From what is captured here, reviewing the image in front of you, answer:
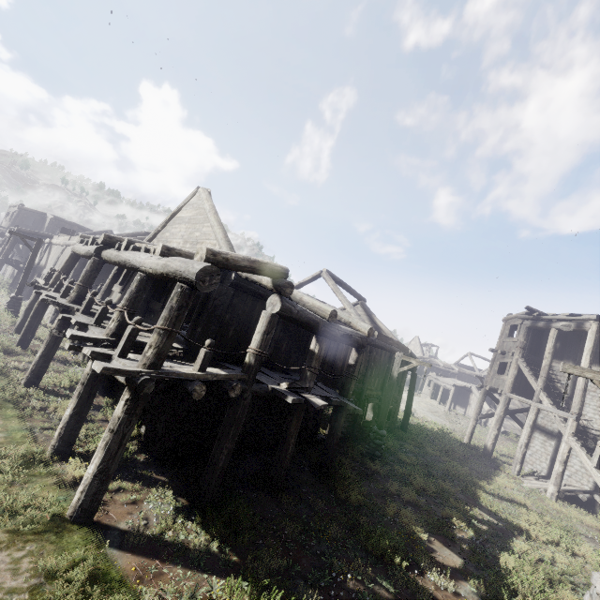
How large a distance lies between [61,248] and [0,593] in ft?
84.5

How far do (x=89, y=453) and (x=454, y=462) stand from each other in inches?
656

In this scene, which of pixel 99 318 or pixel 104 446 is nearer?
pixel 104 446

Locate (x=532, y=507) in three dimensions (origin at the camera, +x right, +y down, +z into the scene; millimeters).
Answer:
(10374, 9247, 13359)

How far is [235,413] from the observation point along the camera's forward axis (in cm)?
695

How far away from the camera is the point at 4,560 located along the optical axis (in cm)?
399

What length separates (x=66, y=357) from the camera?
1317 cm

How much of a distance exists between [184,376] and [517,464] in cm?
2081

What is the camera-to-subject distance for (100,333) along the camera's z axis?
7633mm

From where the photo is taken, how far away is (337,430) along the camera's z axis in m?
10.2

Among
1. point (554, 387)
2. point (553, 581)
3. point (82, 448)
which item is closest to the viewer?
point (82, 448)

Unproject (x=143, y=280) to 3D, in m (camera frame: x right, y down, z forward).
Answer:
(-3.99, -0.49, 7.66)

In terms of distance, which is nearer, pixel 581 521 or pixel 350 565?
pixel 350 565

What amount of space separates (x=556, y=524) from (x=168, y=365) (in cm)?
1597

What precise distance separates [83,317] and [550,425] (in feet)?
83.3

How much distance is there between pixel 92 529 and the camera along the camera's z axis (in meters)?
5.29

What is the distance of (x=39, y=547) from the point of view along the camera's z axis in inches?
171

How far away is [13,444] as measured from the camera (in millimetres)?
6516

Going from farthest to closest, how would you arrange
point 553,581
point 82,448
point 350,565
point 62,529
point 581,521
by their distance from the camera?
point 581,521, point 553,581, point 82,448, point 350,565, point 62,529

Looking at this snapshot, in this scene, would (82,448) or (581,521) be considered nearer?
(82,448)

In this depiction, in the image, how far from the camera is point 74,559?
4371 millimetres

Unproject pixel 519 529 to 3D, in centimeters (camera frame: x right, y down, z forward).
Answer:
(779, 812, 1063)

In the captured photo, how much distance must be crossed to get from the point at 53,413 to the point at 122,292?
6.41 meters
